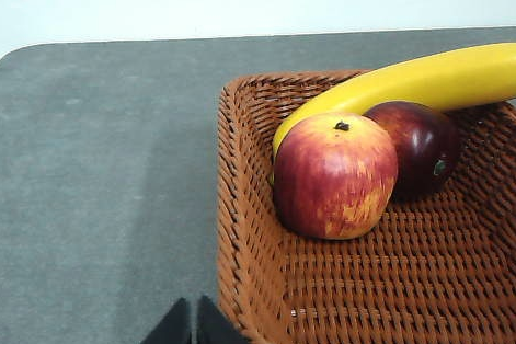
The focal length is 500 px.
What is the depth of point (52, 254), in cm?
32.5
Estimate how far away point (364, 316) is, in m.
0.26
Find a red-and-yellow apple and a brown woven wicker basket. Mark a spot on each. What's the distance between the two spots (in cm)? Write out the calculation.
Red-and-yellow apple: at (335, 164), depth ≈ 27.0 cm
Brown woven wicker basket: at (403, 322), depth ≈ 25.5 cm
Offset in the image plane ≈ 8.7 cm
Depth offset = 27.0 − 25.5 = 1.5 cm
Straight-line distance = √(offset in the image plane² + depth offset²) = √(8.7² + 1.5²) = 8.8 cm
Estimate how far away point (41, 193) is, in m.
0.39
